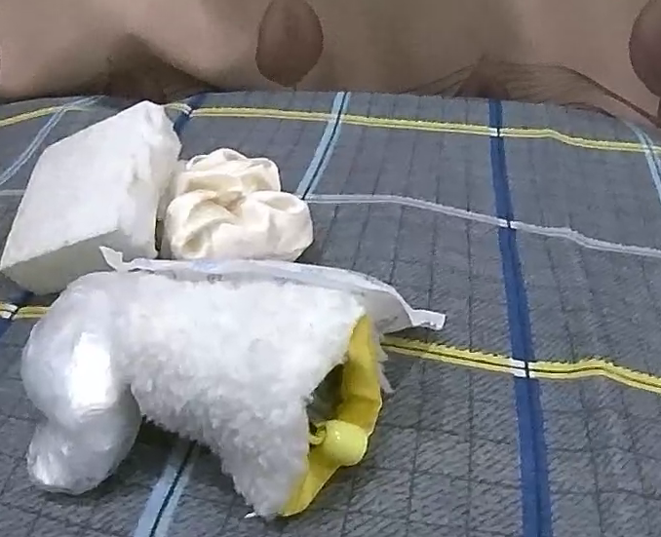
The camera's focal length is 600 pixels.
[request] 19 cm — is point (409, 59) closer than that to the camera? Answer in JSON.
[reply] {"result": false}
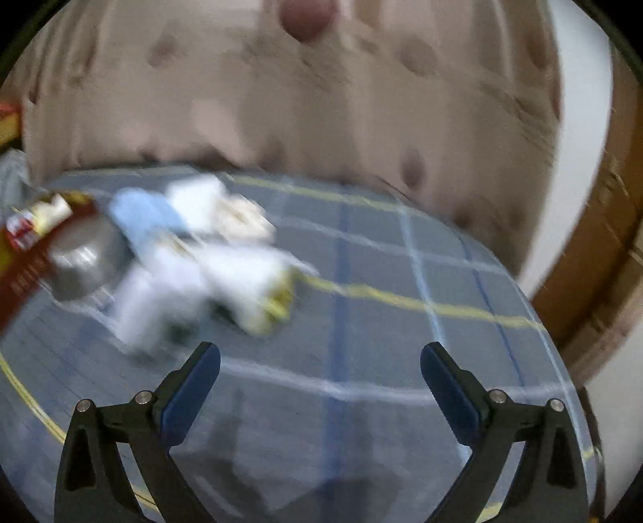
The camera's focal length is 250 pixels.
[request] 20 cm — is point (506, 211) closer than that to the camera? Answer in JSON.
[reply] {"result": false}
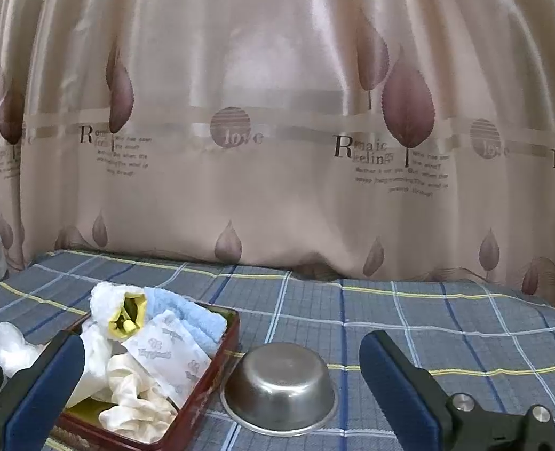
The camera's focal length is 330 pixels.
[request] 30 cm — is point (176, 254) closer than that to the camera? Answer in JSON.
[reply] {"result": false}
